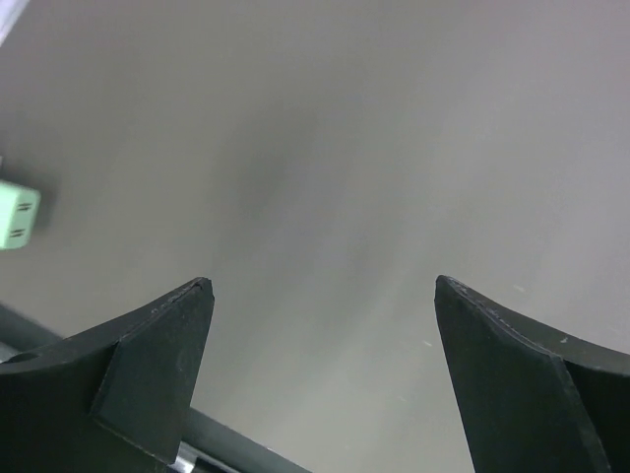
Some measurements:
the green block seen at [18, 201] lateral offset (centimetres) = 20 left
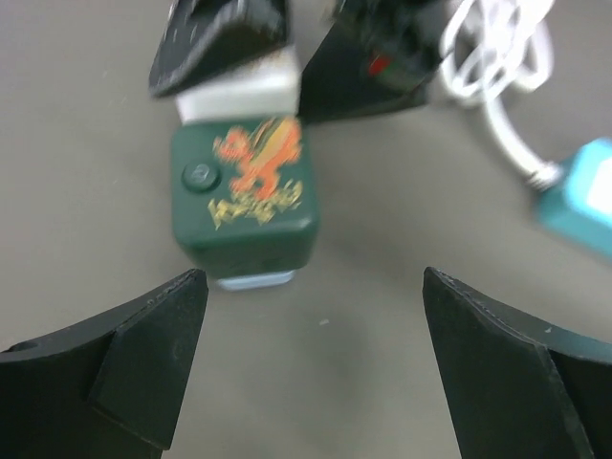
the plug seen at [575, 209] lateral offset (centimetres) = 15 right
